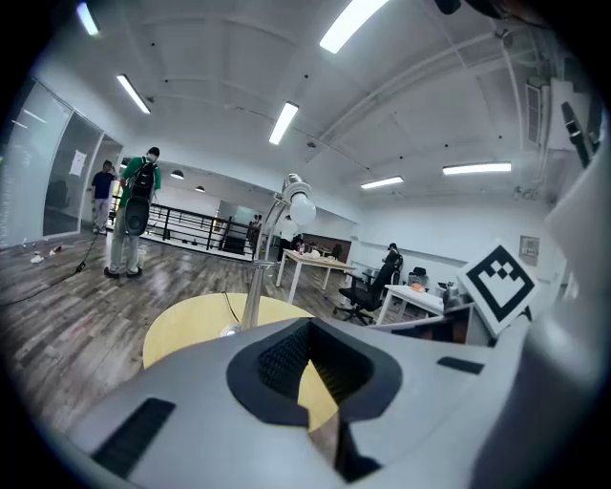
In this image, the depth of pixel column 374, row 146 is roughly 2734 mm.
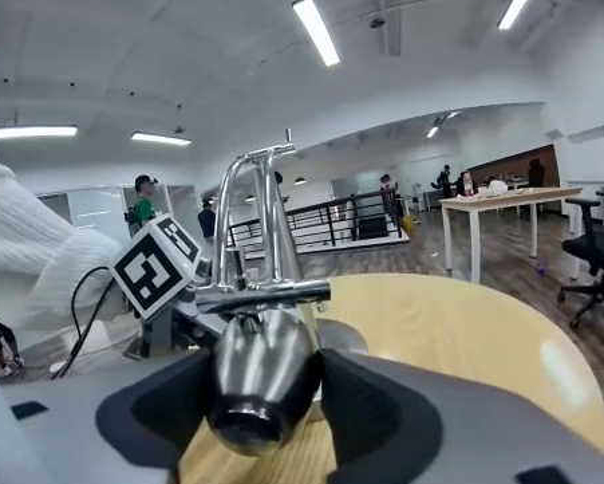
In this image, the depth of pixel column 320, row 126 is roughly 3700 mm.
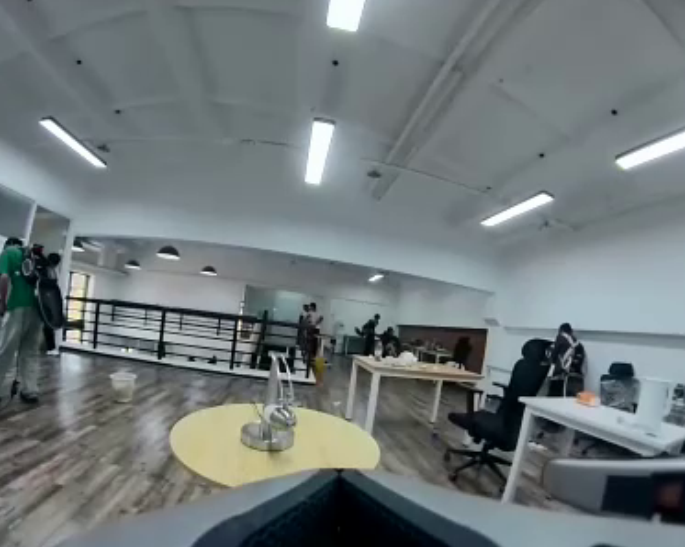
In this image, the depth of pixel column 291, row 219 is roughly 4651 mm.
